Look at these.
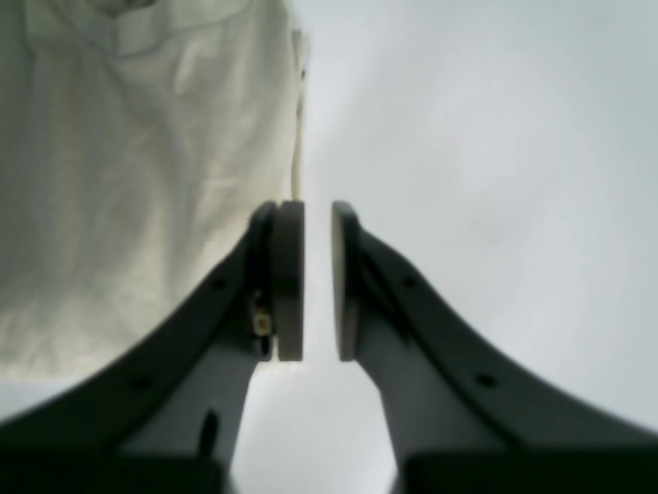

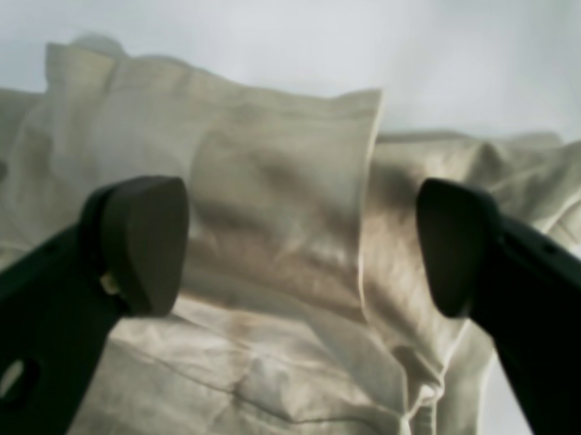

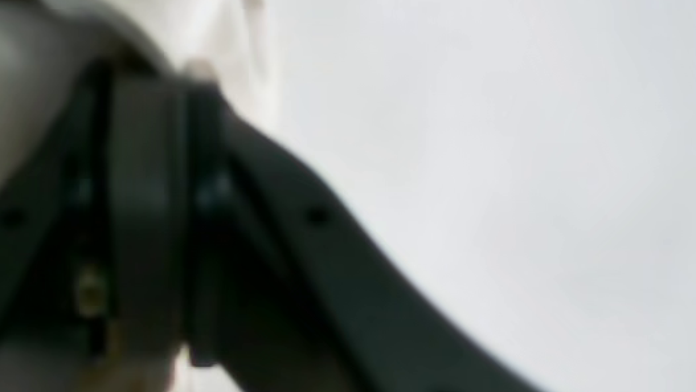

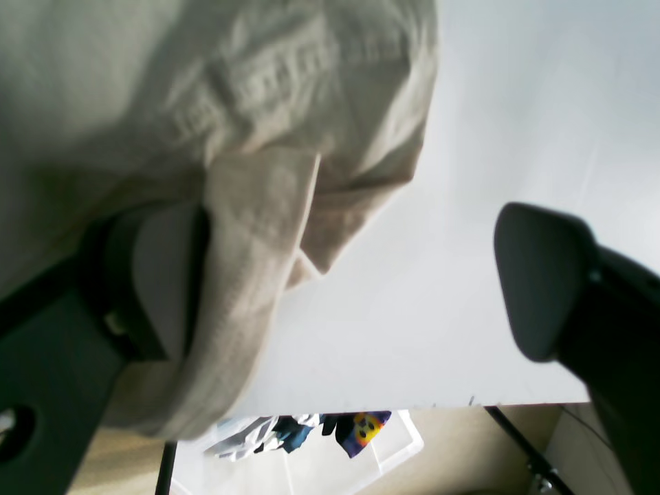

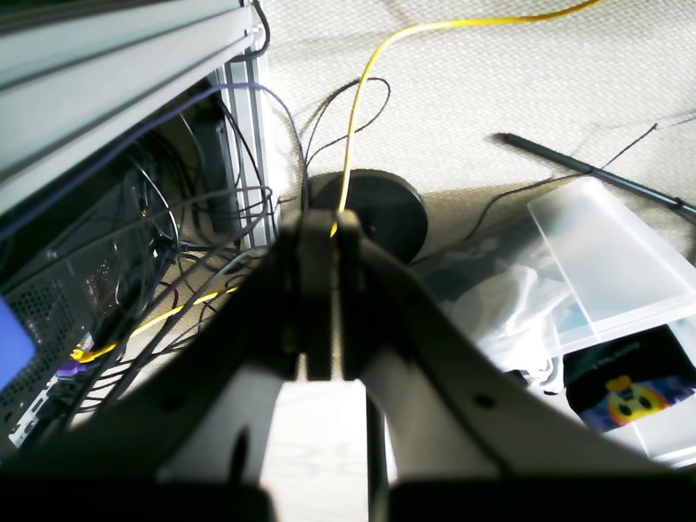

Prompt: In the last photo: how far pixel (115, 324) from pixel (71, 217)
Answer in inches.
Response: about 6.8in

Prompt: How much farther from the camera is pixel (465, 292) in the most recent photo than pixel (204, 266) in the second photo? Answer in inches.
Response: 20.0in

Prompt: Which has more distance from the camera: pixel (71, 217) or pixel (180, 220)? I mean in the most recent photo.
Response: pixel (180, 220)

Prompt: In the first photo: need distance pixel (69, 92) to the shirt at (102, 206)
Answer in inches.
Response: about 2.6in

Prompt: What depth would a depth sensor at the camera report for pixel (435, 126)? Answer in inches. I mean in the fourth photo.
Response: about 6.4in

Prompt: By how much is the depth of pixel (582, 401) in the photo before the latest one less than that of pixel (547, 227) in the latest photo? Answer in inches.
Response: 15.5in

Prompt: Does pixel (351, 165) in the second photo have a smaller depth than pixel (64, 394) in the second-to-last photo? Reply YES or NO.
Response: NO

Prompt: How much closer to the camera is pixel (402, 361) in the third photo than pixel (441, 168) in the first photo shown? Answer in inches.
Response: 7.1in

